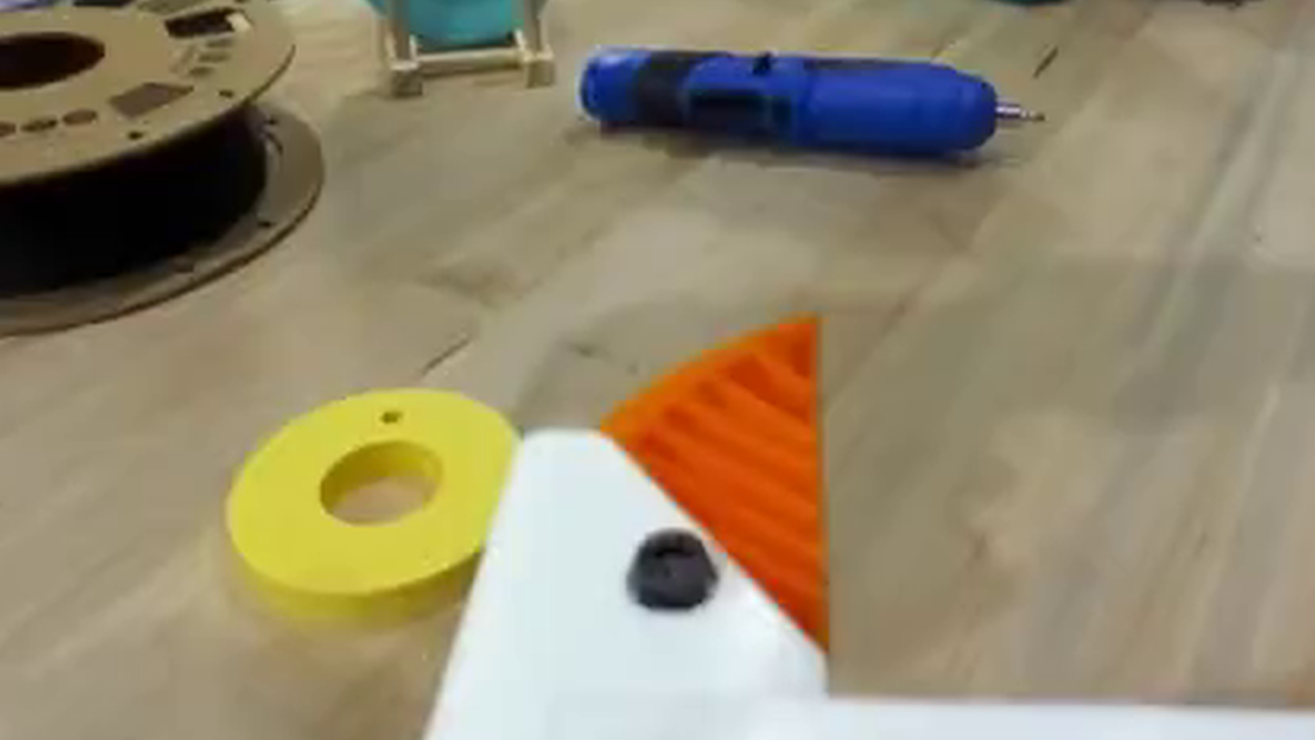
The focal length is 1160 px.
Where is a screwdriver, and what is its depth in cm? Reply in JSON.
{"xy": [792, 100], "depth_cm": 55.6}
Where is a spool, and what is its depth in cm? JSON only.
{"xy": [30, 115], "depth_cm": 43.0}
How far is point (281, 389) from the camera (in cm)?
41.7
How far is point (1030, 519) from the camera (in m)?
0.39
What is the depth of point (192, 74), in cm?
46.3
